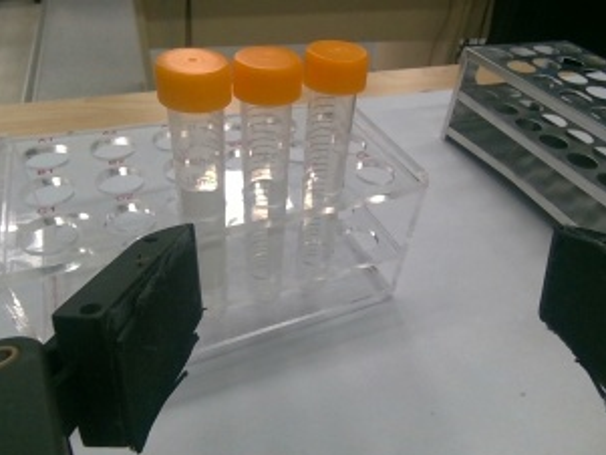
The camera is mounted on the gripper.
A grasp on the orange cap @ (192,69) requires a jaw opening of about 2.0 centimeters.
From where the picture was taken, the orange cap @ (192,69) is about 11.7 centimeters away.
